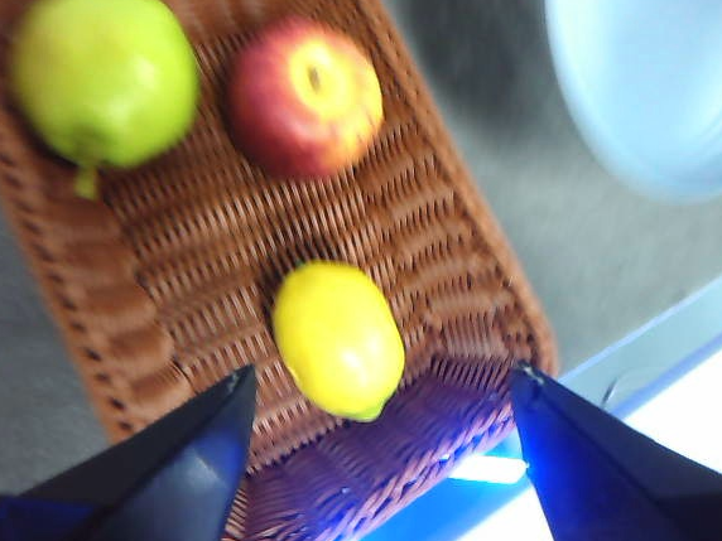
depth from camera for the spot at pixel column 174, row 154
Use cm. Roughly is fine. Leave out the unit. Answer: 30
What's the additional depth of the spot at pixel column 91, row 0 compared with the spot at pixel column 189, row 481 (cm)? Roughly is fine. Leave out the unit. Answer: 17
Please compute the straight-line distance between the spot at pixel column 303, row 77 and the spot at pixel column 345, row 274. Use cm. Roughly is fine. Leave out the unit. Answer: 9
Looking at this photo, what's the depth of the spot at pixel column 396, row 125 (cm)? Roughly is fine. Leave out the unit. Answer: 31
Depth to the spot at pixel column 110, row 349, please. Use cm. Roughly is fine. Leave out the unit. Answer: 23
